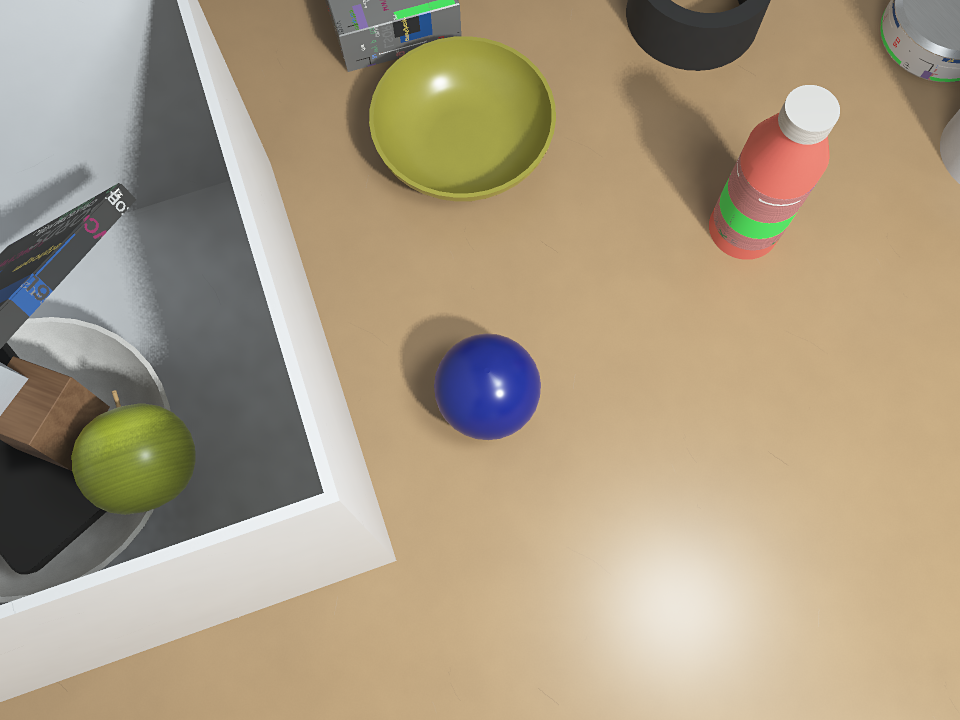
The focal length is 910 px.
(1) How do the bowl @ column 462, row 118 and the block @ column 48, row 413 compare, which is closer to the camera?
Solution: The block
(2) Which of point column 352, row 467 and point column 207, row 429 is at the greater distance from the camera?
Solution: Point column 207, row 429
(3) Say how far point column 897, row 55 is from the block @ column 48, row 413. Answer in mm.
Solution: 623 mm
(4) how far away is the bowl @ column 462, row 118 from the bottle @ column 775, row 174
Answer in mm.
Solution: 239 mm
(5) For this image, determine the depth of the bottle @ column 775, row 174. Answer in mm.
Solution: 529 mm
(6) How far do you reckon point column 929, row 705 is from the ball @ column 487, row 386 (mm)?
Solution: 322 mm
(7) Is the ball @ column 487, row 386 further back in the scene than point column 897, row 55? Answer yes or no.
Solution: No
